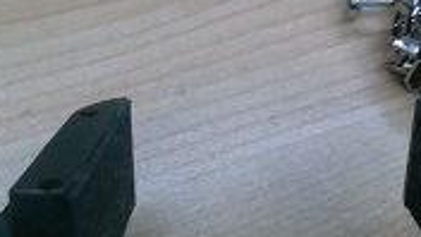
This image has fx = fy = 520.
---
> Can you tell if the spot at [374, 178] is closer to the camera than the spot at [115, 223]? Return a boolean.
false
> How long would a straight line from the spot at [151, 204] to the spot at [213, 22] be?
5.4 cm
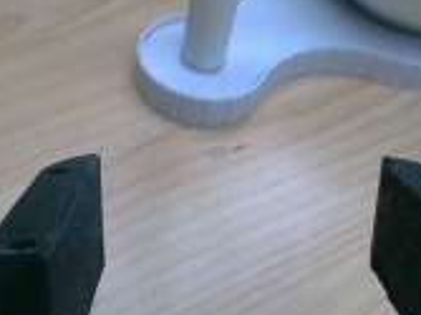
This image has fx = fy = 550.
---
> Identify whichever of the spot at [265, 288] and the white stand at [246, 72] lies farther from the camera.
the white stand at [246, 72]
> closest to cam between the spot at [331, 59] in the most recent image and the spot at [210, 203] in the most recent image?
the spot at [210, 203] in the most recent image
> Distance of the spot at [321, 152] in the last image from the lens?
28.6 cm
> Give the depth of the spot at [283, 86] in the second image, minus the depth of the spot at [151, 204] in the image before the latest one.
19.4 cm
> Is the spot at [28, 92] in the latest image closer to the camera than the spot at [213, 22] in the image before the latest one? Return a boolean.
false
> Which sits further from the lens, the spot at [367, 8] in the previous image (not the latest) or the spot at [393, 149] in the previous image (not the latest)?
the spot at [367, 8] in the previous image (not the latest)
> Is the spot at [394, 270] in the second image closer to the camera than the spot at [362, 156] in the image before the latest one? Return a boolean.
true
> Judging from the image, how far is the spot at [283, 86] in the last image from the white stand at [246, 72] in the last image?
3.8 cm
